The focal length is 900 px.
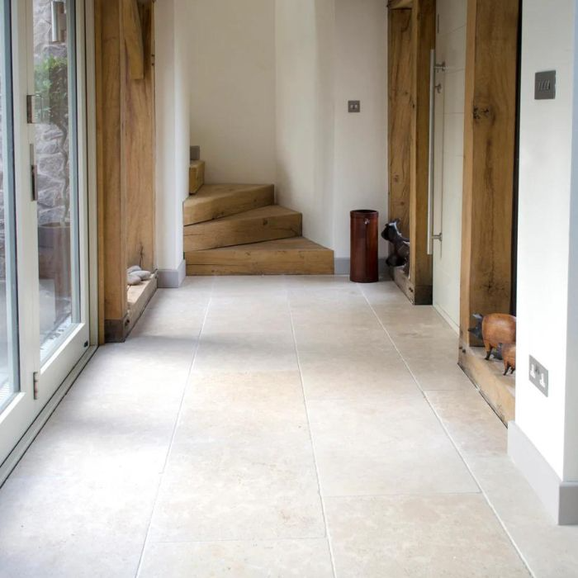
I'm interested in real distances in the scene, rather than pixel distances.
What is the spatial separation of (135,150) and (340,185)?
5.60 feet

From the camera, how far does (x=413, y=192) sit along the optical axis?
6082 millimetres

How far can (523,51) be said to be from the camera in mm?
3152

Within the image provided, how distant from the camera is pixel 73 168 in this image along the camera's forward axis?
4539 mm

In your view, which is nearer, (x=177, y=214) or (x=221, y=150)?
(x=177, y=214)

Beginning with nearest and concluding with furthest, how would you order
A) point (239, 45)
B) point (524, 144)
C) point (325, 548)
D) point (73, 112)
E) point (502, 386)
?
point (325, 548)
point (524, 144)
point (502, 386)
point (73, 112)
point (239, 45)

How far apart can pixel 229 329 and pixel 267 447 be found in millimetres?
1983

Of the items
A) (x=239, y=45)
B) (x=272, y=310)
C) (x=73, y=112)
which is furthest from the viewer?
(x=239, y=45)

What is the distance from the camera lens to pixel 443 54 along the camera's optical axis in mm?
5512

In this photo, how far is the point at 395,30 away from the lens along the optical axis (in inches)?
272

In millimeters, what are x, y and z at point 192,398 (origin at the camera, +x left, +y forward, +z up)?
(433, 4051, -492)

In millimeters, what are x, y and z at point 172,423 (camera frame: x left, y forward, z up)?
(482, 3713, -553)

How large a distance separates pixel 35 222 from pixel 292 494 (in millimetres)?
1538

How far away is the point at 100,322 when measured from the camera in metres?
5.00

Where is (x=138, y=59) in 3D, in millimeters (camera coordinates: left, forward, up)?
(1031, 6160, 1573)

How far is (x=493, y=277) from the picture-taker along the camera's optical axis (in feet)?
14.1

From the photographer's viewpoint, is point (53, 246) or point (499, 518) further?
point (53, 246)

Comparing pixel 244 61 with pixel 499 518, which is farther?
pixel 244 61

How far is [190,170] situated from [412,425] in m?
4.81

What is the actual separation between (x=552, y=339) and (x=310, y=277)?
4.37 meters

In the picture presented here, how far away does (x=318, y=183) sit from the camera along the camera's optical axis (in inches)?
305

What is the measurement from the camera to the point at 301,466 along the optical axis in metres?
3.23

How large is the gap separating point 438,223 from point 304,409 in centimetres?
227
